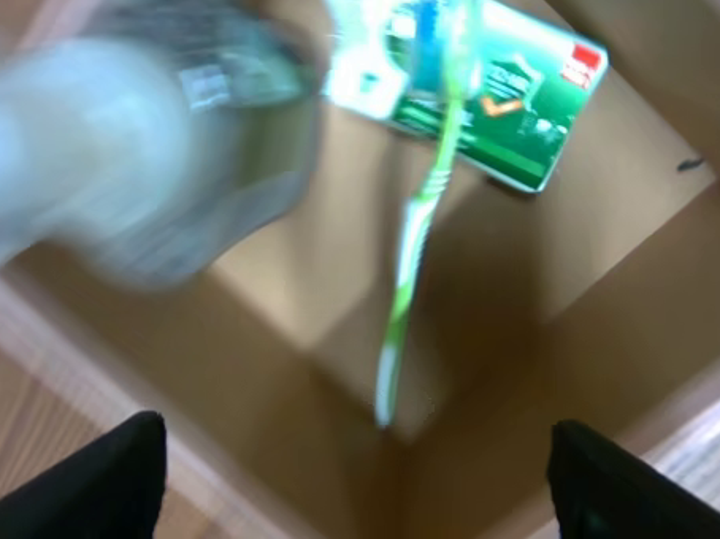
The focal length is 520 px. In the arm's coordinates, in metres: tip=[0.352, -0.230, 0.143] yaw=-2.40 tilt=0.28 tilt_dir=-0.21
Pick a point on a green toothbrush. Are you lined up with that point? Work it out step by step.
Green toothbrush: pixel (449, 8)
Where the gripper would land: (408, 265)
Error right in the picture ~ 0.013 m
Error up in the picture ~ 0.097 m
Picture right, in the arm's axes = (cos(yaw), sin(yaw)) = (cos(-2.40), sin(-2.40)) = (-0.737, -0.675)
Picture up, in the arm's axes = (-sin(yaw), cos(yaw)) = (0.675, -0.737)
Move = error right * picture right + error up * picture up = 0.013 * (-0.737, -0.675) + 0.097 * (0.675, -0.737) = (0.056, -0.080) m
New position = tip + move = (0.352, -0.230) + (0.056, -0.080) = (0.408, -0.310) m
Length of the move = sqrt(0.056**2 + (-0.080)**2) = 0.098 m
Lined up (within 0.02 m)? 0.098 >= 0.02, so no
